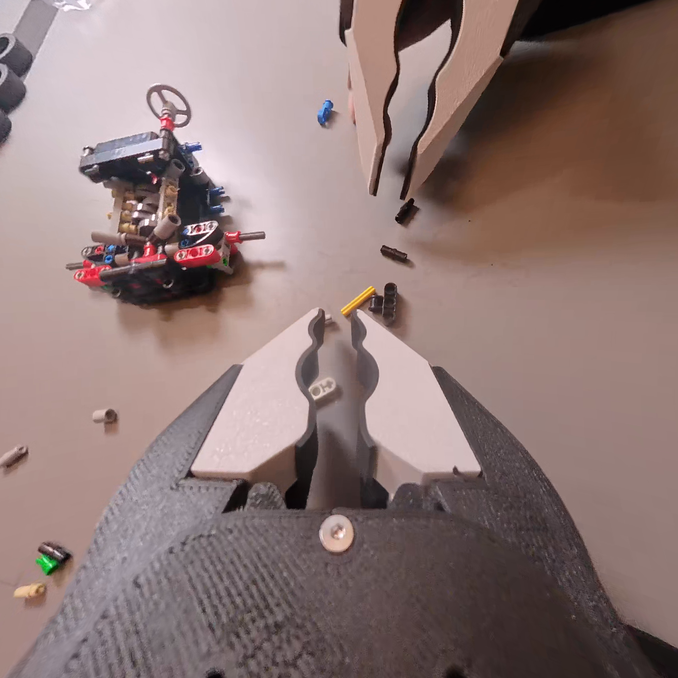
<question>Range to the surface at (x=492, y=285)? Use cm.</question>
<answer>The camera is 15.8 cm from the surface at (x=492, y=285).</answer>
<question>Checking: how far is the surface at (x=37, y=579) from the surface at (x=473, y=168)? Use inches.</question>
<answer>Looks like 13.4 in.</answer>
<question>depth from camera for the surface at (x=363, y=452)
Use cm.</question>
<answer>7.7 cm or so.</answer>
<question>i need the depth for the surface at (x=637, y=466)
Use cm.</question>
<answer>Approximately 12.7 cm.</answer>
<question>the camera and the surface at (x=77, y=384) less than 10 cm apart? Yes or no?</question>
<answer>no</answer>
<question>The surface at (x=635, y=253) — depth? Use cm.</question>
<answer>About 15.2 cm.</answer>
